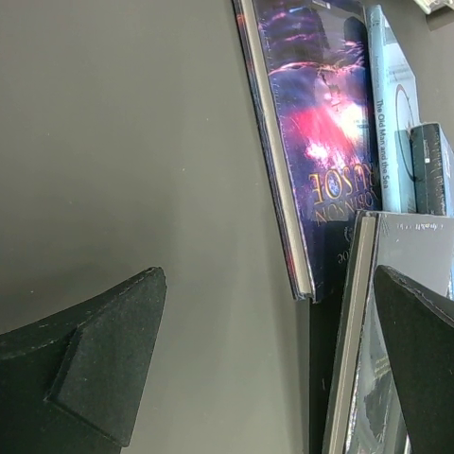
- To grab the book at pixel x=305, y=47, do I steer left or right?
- Right, no doubt.
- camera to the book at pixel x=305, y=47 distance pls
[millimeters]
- Approximately 248 mm.
